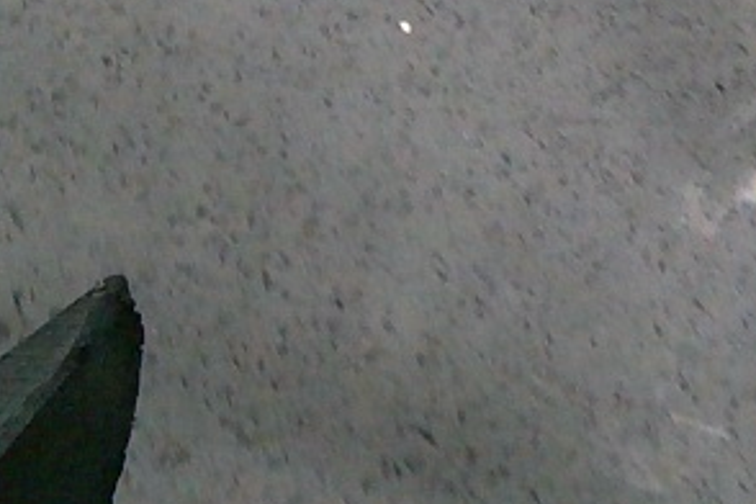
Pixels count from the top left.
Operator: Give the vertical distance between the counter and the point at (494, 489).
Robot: 0.0 cm
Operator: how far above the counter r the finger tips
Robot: 11.5 cm
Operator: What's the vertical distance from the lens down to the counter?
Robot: 20.5 cm
